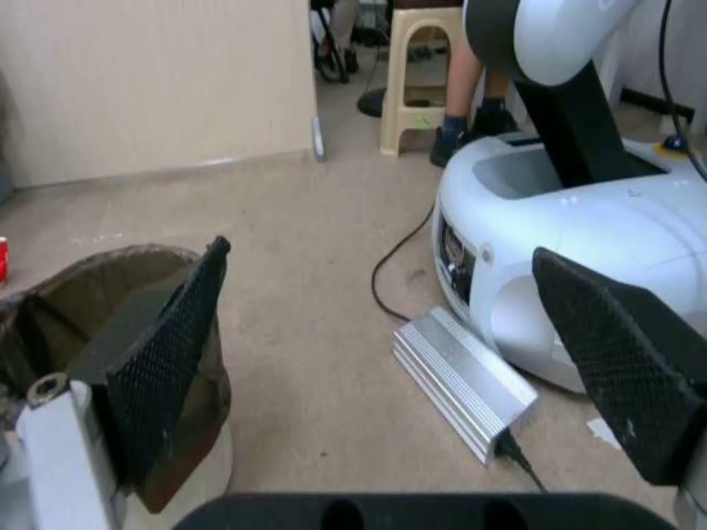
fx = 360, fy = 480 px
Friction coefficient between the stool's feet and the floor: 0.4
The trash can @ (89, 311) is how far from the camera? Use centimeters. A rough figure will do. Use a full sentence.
The estimated depth of the trash can @ (89, 311) from the camera is 52 cm.
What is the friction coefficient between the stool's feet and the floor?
The friction coefficient is 0.4.
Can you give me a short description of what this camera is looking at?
The view looks across a beige floor between two black, textured gripper fingers. A lined bin stands at the left, and a white rounded machine is on the right with a ribbed metal unit and cables beside it. In the background there is a plastic stool and part of a person's legs.
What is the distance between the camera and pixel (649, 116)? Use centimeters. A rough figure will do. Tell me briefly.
By my estimate, pixel (649, 116) is 180 cm from the camera.
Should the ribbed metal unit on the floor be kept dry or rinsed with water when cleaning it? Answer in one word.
Dry
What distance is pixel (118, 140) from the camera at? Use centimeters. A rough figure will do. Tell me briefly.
The z-distance from the camera to pixel (118, 140) is 141 cm.
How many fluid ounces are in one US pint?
16 fluid ounces
